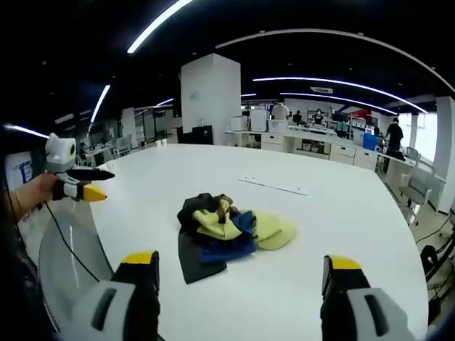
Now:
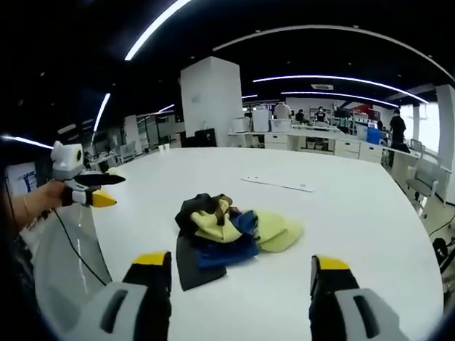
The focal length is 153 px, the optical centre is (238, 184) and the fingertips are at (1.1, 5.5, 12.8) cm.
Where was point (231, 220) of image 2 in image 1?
[232, 219]
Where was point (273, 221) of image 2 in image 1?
[269, 222]
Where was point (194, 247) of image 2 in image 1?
[195, 244]
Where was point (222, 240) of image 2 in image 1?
[223, 237]
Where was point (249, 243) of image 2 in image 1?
[248, 241]
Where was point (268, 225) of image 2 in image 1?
[265, 225]
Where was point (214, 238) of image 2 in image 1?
[216, 235]
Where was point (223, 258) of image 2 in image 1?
[223, 254]
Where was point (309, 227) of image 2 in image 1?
[303, 228]
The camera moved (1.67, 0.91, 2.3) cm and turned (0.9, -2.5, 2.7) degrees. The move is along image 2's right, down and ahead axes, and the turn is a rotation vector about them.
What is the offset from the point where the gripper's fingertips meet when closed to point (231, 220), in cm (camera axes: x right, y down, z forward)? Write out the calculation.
Same point in image 1: (232, 219)
Lens distortion: small
Without the rotation = (232, 219) rotated by (-0.9, 2.5, -2.7) degrees = (240, 222)
Shift in x = 240 - 231 = 9 px, too small to triangulate
Depth: about 30.8 cm
Right of the camera: about -1.5 cm
Down from the camera: about 7.6 cm
Offset = (right, down, depth) - fingertips = (-1.5, 7.6, 30.8) - (1.1, 5.5, 12.8) = (-2.6, 2.1, 18.0) cm
Would the fingertips close on that exact spot? no
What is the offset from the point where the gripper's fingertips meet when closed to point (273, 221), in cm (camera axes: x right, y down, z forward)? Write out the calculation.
Same point in image 1: (269, 222)
Lens distortion: small
Without the rotation = (269, 222) rotated by (-0.9, 2.5, -2.7) degrees = (278, 223)
Shift in x = 278 - 273 = 5 px, too small to triangulate
Depth: about 29.6 cm
Right of the camera: about 7.0 cm
Down from the camera: about 7.6 cm
Offset = (right, down, depth) - fingertips = (7.0, 7.6, 29.6) - (1.1, 5.5, 12.8) = (5.9, 2.1, 16.8) cm
Would the fingertips close on that exact spot? no
